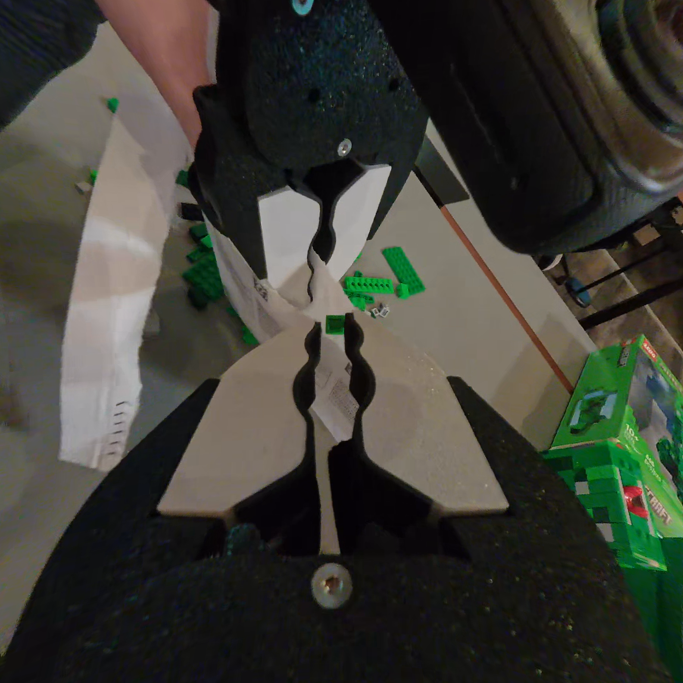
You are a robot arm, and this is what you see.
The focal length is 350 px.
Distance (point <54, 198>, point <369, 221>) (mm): 245
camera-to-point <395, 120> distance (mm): 123
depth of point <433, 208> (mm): 529
